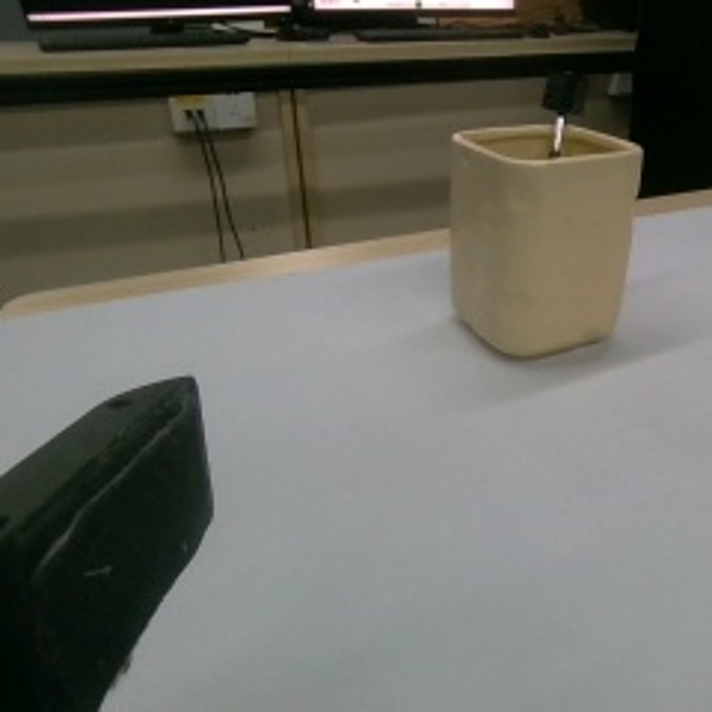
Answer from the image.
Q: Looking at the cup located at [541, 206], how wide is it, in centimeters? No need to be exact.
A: roughly 9 cm
